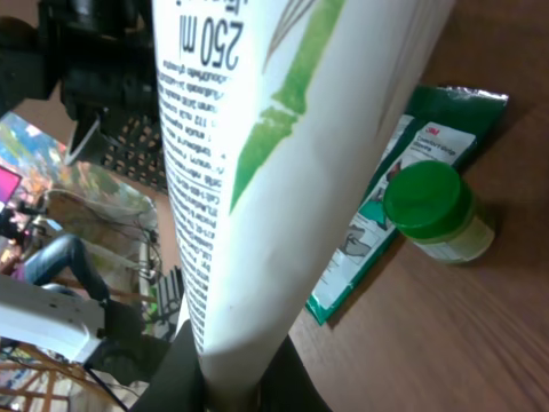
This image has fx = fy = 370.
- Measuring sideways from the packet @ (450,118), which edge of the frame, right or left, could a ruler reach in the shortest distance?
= right
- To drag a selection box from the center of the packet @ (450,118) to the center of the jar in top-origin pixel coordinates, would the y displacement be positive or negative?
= positive
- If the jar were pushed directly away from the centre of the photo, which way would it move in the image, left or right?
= right
